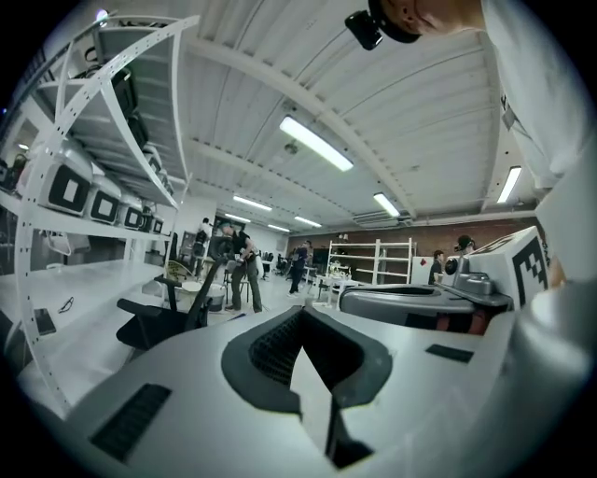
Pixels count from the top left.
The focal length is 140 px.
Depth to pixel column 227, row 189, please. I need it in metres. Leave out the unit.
4.22
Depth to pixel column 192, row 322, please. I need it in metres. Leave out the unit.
0.60
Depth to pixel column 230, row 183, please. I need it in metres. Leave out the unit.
3.81
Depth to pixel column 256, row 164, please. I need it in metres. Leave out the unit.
2.83
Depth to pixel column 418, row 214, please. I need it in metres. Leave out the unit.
3.56
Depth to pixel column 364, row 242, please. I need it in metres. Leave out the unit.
4.94
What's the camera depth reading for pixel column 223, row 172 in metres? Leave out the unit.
3.24
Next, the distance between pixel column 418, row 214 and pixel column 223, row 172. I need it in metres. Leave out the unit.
5.75
